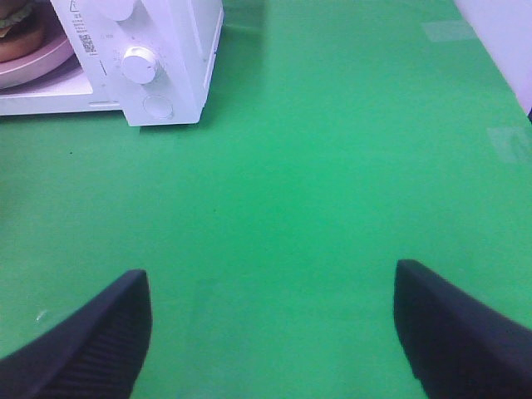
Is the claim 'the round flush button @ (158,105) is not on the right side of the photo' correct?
yes
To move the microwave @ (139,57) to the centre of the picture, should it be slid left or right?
right
